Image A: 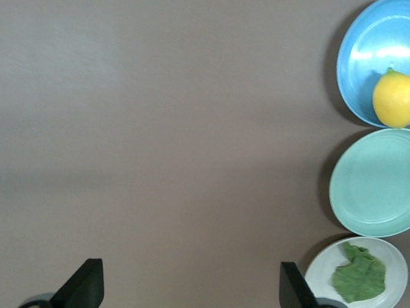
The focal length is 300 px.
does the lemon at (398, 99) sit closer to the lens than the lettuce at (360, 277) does Yep
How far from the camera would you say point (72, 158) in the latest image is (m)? Depth: 0.500 metres.
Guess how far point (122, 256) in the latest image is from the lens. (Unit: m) The camera is 0.547 metres from point (122, 256) in the latest image.
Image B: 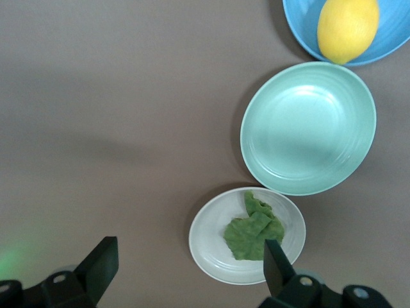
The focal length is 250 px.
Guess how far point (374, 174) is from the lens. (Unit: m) It's about 0.407 metres away.
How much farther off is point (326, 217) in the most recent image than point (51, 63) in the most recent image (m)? Point (326, 217) in the most recent image is farther by 0.095 metres.
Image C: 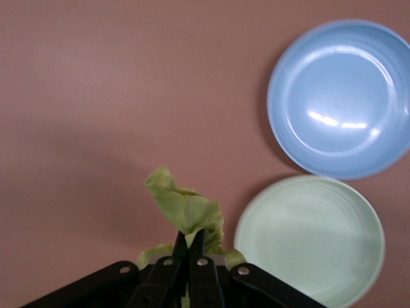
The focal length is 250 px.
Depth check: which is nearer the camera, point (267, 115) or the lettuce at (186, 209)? The lettuce at (186, 209).
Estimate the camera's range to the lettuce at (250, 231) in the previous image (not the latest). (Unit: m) Close to 0.413 metres.
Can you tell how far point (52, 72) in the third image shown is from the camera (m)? The camera is 0.349 metres from point (52, 72) in the third image shown.
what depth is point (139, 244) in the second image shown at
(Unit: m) Roughly 0.444 metres from the viewpoint.
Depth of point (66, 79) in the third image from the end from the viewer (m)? 0.469 metres from the camera.
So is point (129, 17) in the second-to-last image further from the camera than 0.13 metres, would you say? Yep
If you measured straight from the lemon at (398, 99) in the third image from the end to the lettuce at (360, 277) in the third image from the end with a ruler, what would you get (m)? Estimated: 0.328 metres.
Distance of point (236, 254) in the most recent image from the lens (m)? 0.156 metres from the camera.
